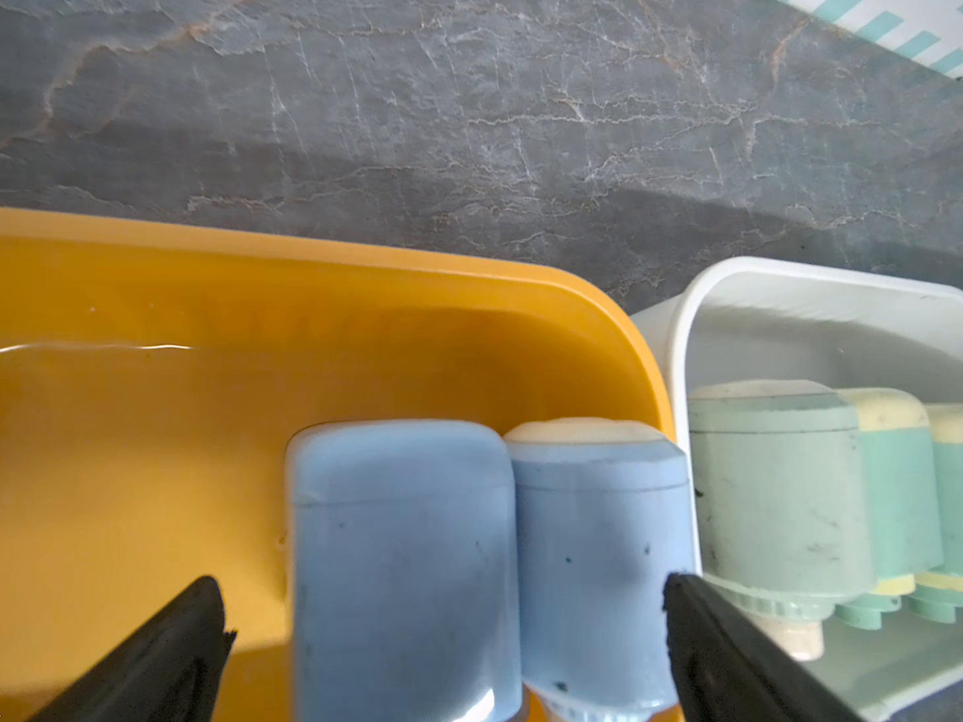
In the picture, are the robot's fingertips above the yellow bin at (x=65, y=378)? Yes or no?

No.

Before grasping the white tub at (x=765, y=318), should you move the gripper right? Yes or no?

yes

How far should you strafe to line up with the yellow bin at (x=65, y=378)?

About 12 cm left.

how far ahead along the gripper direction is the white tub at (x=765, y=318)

16 cm or so.

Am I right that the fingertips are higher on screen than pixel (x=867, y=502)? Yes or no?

No.

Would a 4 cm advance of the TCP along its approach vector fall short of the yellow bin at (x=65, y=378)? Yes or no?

yes

